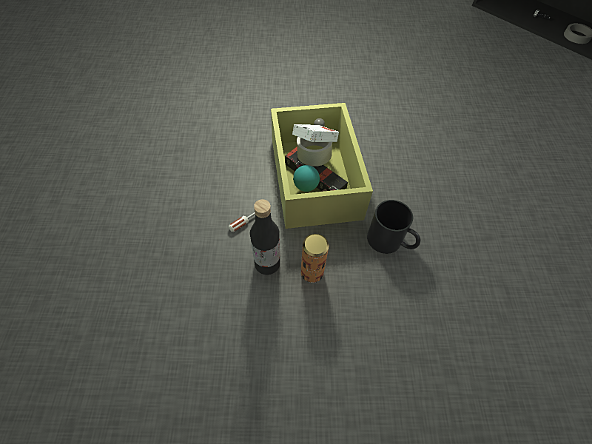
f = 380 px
What is the depth value of point (382, 89) (m)? Leave out the unit. -> 1.247
Which object has the greater depth, the can seen at (314, 257) or the ball seen at (306, 178)? -> ball
how far away is point (369, 195) from the camera in this shot
[m] Leave out the unit. -> 0.882
Could you estimate how far the mug seen at (391, 220) is from the camera (m)? Leave out the unit. -> 0.936
How far off is point (51, 324) from whoever took this picture (m)? Leave out the unit. -> 0.809
Say the depth of point (288, 149). [m] Leave out the unit. -> 1.091
What's the depth of point (332, 117) in this frame (m)? Leave out the unit. -> 1.049
